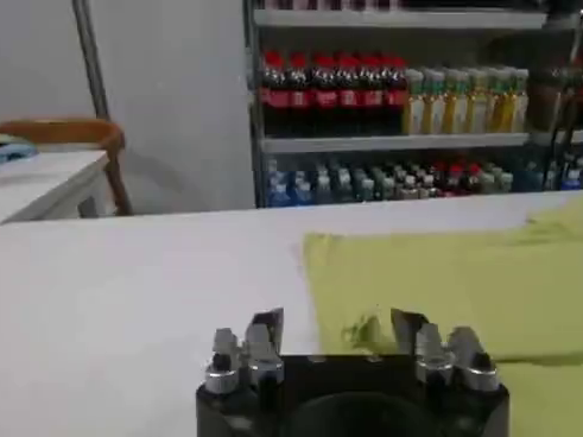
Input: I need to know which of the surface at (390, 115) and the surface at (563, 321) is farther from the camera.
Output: surface at (390, 115)
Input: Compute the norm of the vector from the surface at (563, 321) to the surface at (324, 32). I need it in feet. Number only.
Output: 4.5
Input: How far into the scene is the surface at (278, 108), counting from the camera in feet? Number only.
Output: 4.0
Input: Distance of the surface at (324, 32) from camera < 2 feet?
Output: no
